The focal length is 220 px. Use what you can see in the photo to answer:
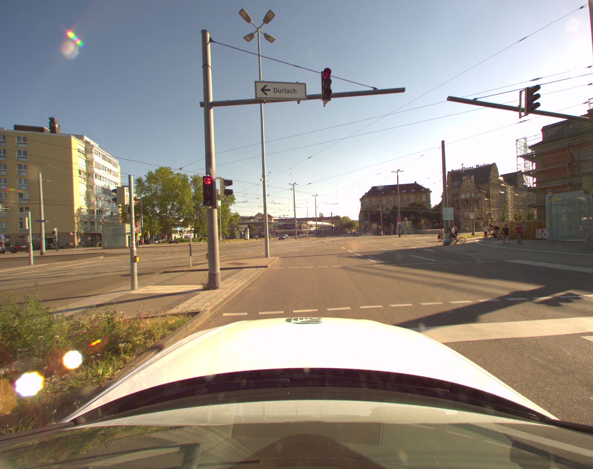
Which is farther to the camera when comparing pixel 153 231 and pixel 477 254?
pixel 153 231

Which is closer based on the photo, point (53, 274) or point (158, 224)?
point (53, 274)

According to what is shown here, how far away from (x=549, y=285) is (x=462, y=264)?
413cm

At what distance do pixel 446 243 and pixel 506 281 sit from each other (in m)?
17.3

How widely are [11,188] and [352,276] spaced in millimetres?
67373

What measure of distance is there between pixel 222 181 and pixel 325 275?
15.4 feet

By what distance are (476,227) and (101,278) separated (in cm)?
9923

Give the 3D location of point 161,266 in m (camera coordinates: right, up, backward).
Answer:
(-7.42, -1.78, -11.81)

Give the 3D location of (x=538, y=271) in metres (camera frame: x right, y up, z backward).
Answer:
(9.00, -1.45, -8.41)

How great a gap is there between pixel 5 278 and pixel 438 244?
3104cm

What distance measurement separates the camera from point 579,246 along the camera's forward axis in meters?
15.1

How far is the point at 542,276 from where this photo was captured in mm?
7418

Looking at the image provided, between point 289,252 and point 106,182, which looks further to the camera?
point 106,182

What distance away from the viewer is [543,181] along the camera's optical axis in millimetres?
26050

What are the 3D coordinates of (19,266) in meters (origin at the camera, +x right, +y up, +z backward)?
(-18.14, -2.15, -14.31)

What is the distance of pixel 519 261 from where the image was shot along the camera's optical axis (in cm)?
1110

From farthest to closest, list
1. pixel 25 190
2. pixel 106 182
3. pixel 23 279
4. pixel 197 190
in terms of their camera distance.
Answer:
pixel 197 190
pixel 106 182
pixel 25 190
pixel 23 279

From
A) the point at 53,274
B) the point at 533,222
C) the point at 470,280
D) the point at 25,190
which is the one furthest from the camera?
the point at 25,190

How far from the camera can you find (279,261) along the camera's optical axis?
12.4 meters

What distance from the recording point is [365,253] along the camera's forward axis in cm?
1683

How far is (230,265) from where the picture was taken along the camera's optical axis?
10.5 metres

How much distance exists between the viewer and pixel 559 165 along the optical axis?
2436cm

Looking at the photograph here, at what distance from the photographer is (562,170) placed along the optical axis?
2489cm
